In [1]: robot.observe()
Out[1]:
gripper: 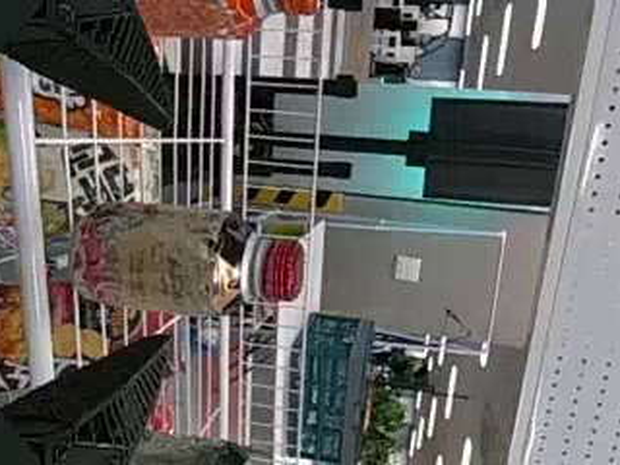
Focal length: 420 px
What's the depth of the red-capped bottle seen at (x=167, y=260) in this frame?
0.26 m

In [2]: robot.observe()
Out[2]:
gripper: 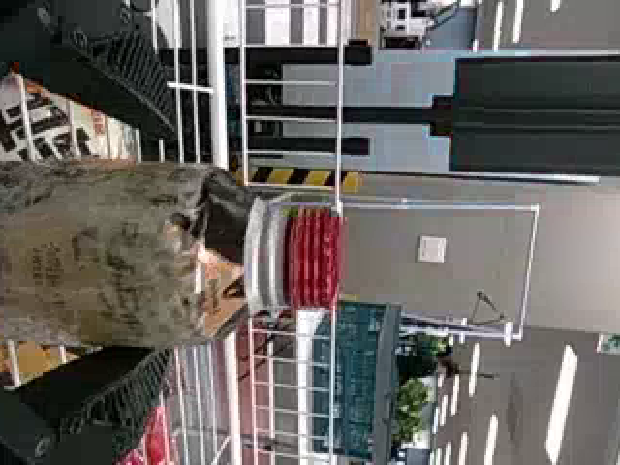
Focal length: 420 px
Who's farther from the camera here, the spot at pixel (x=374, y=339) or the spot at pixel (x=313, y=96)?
the spot at pixel (x=313, y=96)

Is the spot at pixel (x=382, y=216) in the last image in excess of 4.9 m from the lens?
nope

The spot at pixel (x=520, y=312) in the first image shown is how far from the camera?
2.03 m

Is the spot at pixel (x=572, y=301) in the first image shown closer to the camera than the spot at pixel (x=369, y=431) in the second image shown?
yep

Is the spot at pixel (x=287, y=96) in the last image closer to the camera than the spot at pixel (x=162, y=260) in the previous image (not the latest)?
nope

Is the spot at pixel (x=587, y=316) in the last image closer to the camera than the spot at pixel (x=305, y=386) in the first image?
nope

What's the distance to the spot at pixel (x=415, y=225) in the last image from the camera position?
2.01 m

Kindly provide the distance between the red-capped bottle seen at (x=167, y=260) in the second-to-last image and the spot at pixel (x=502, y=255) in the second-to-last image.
2.02 m

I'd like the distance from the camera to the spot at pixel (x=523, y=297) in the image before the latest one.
2.02 m

